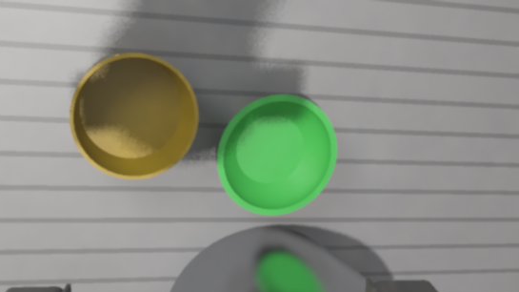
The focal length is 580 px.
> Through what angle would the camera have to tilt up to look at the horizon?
67 deg
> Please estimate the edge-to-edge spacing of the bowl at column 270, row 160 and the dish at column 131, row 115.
0.02 metres
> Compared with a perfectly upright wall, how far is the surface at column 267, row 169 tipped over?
90 deg
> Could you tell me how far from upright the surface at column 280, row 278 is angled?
2 deg
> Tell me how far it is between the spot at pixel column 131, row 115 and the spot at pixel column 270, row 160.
0.10 metres
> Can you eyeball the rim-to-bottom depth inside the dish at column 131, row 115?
0.03 metres
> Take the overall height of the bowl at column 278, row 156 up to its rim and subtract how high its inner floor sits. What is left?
0.02 metres
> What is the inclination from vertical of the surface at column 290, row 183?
46 deg
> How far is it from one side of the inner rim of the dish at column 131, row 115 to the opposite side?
0.08 metres
